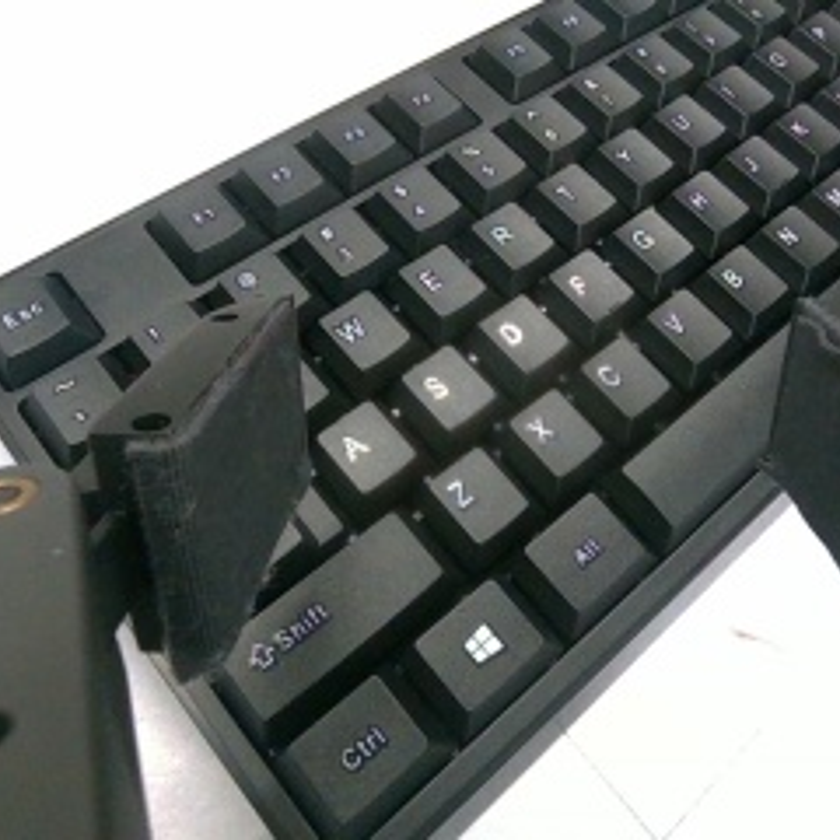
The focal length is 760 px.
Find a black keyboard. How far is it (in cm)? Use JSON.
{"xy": [544, 229], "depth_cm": 16.4}
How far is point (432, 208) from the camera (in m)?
0.157
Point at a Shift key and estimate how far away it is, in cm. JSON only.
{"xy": [313, 642], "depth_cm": 11.9}
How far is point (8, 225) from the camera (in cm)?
16.9
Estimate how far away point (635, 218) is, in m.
0.162
